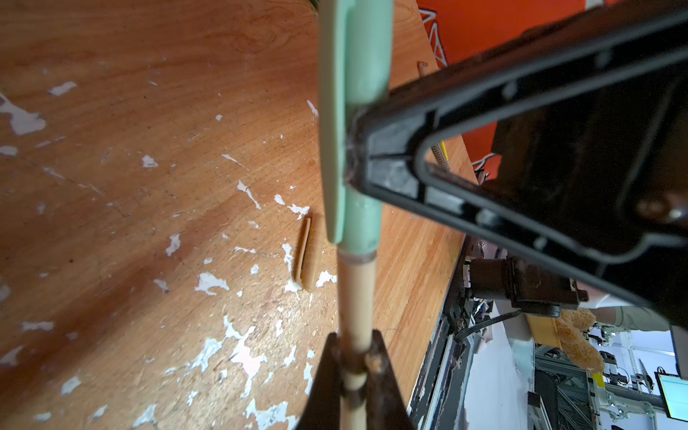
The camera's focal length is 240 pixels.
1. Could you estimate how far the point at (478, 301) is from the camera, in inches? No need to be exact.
17
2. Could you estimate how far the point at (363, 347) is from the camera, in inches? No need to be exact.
3
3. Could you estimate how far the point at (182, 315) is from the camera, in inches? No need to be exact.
5
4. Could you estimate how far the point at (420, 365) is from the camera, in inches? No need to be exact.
12
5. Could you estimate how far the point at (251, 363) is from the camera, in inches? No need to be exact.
6
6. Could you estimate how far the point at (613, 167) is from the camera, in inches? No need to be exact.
2
